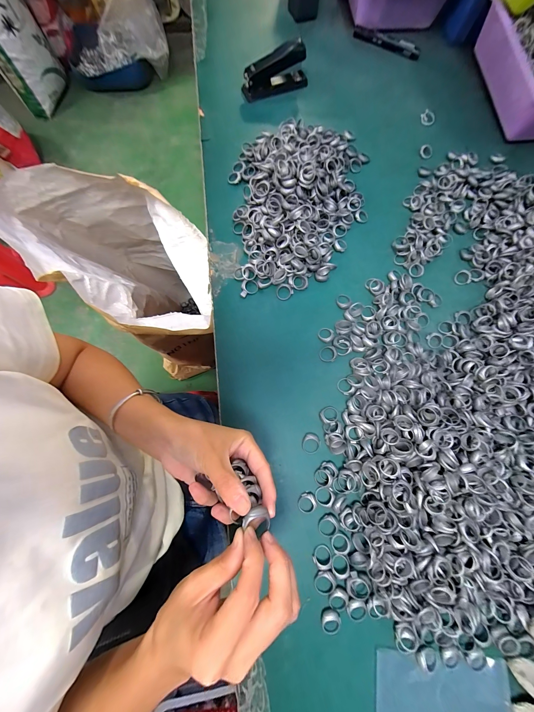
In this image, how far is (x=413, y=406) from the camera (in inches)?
12.93

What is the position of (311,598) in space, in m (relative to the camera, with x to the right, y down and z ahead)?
(0.050, 0.274, 0.286)

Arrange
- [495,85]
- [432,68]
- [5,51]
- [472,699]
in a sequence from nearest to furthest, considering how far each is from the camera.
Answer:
[472,699], [495,85], [432,68], [5,51]

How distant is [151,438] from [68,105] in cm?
229.8

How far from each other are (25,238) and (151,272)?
404 mm

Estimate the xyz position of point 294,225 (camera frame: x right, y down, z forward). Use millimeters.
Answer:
(42, -199, 386)

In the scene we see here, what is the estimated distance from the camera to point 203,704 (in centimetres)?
61.6

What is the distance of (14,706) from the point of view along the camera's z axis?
5.86 inches

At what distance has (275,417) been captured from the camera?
0.344 m

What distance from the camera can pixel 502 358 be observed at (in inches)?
13.75

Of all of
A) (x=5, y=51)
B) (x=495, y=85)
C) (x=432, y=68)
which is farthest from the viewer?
(x=5, y=51)

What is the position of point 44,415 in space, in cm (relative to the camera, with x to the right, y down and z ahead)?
(-18.7, 5.0, 21.3)

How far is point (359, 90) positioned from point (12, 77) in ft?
6.763

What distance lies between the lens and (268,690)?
10.48 inches

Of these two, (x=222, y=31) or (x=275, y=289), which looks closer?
(x=275, y=289)

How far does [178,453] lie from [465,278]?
0.480m

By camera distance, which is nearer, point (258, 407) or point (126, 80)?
point (258, 407)

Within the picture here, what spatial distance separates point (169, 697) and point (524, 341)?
1.053 metres

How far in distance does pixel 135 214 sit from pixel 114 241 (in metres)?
0.132

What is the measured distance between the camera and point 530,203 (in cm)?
41.7

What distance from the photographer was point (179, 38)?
1538 millimetres

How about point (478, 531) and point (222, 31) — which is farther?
point (222, 31)

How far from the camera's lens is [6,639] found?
157 millimetres
